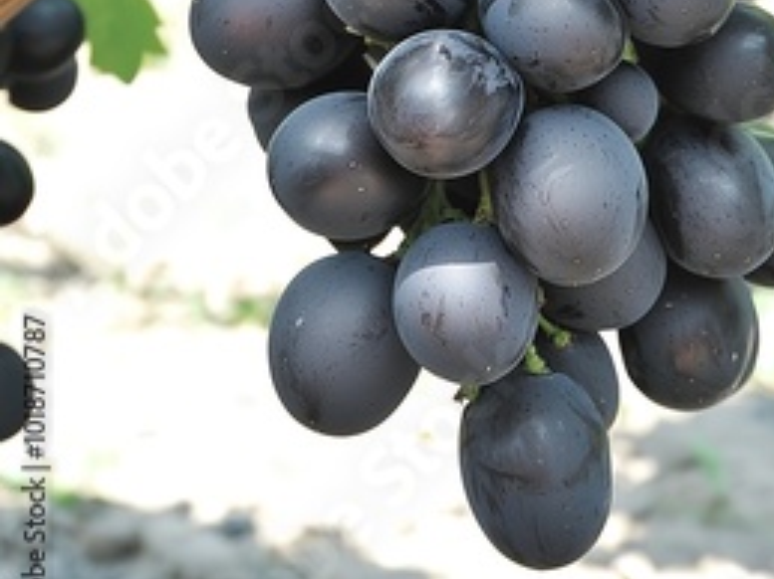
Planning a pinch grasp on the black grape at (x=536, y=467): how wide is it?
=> 1.9 cm
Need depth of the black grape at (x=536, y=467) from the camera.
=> 36.8 cm
